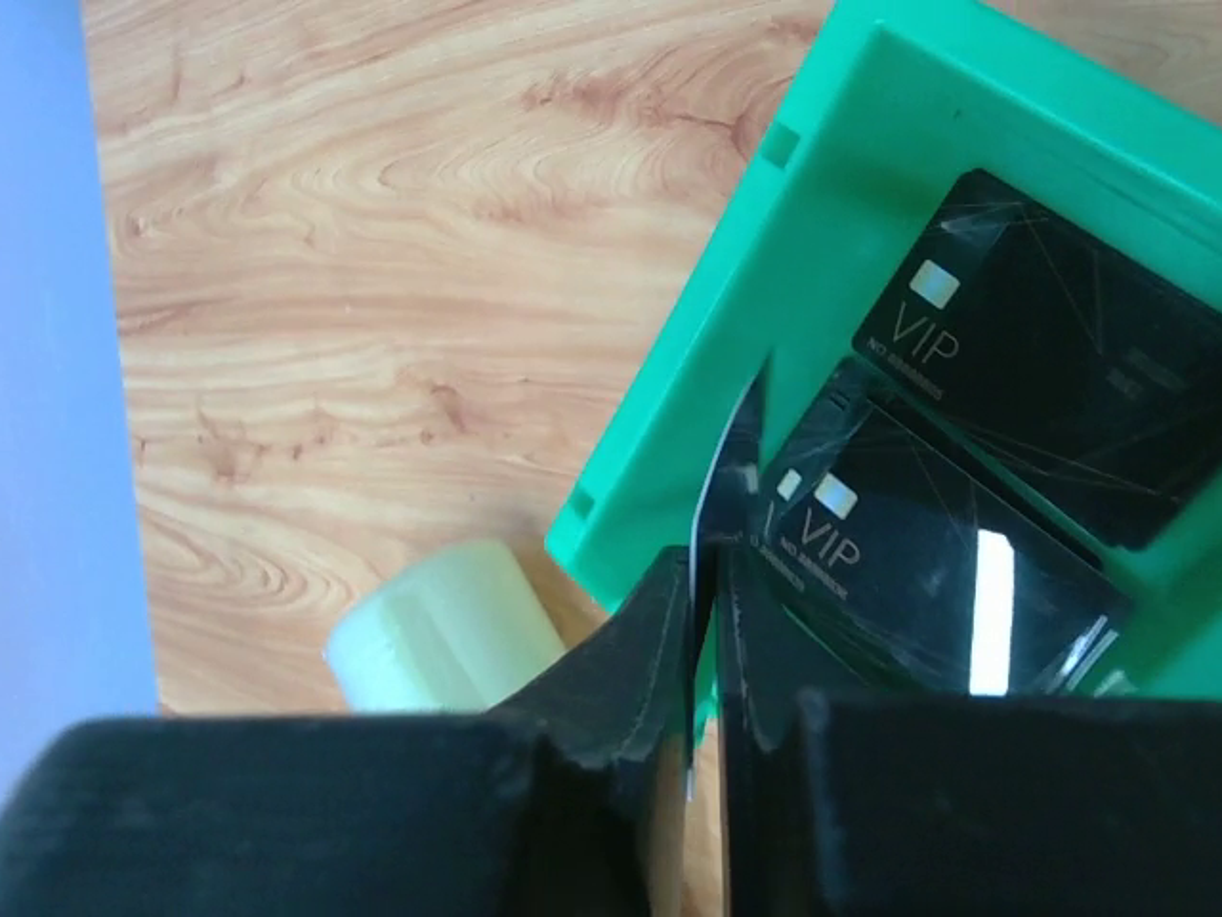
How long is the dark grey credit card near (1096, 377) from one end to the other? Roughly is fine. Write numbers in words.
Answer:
Eighty-eight millimetres.
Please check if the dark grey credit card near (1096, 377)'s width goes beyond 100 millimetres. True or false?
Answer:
False.
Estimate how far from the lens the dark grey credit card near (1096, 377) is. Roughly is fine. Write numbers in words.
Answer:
One hundred ninety-four millimetres.
